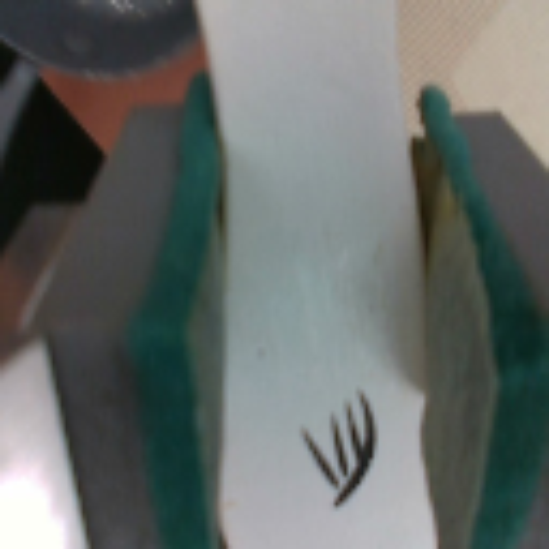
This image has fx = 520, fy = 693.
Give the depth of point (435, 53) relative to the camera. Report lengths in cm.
23.7
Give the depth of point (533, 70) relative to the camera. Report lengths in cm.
24.7
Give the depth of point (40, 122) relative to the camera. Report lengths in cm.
24.6
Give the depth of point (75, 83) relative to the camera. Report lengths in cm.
22.9
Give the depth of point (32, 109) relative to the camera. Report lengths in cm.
24.4
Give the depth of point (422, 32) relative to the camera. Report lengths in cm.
23.4
